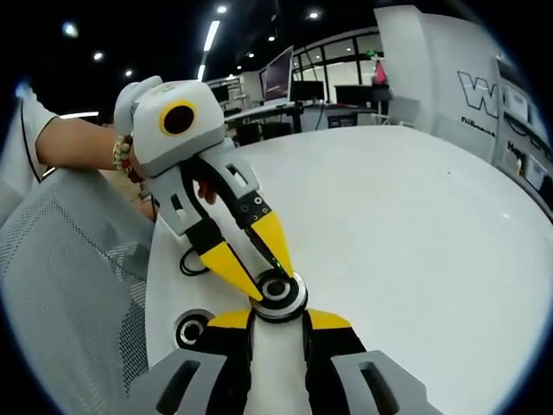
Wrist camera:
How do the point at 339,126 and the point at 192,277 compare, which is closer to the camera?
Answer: The point at 192,277.
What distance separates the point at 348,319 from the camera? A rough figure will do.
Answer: 113 millimeters.
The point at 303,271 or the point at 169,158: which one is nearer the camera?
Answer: The point at 169,158.
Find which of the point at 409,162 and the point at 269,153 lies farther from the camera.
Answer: The point at 269,153.
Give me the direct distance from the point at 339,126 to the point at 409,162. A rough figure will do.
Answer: 1915 millimeters.
